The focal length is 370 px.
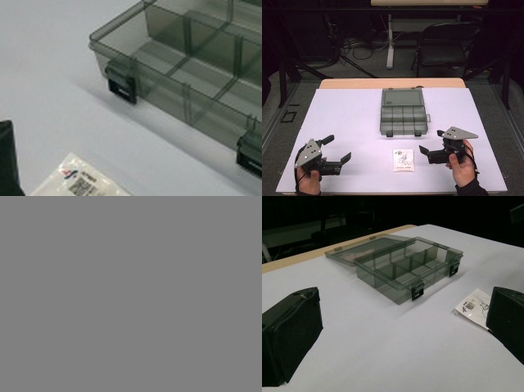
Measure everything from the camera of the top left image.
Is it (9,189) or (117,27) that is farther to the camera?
(117,27)

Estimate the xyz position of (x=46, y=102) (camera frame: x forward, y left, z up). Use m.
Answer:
(0.306, 0.068, -0.004)

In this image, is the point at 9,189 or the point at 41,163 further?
the point at 41,163

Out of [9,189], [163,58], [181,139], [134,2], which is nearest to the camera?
[9,189]

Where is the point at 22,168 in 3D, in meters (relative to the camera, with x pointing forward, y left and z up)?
(0.261, 0.075, -0.050)

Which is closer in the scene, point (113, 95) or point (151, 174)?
point (151, 174)

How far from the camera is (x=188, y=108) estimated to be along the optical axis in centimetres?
25.0

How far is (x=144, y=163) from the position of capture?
0.247 m

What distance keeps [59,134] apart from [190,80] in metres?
0.111

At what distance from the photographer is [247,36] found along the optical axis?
0.323 metres

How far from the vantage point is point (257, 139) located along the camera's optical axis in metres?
0.205

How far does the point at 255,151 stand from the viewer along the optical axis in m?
0.208

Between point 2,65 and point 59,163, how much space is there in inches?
5.49

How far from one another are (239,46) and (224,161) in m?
0.087

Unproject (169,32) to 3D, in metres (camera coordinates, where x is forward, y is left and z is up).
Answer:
(0.317, -0.034, 0.056)

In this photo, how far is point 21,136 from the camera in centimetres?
28.4

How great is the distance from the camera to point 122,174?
9.59 inches

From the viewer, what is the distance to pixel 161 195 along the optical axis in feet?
0.747

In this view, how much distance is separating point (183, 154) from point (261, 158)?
0.057 meters

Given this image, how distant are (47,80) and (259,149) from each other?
194 millimetres

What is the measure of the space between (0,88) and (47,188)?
0.125m

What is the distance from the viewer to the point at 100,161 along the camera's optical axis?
0.834ft

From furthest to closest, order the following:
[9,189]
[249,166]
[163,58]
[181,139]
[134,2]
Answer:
[134,2] > [163,58] > [181,139] > [249,166] > [9,189]
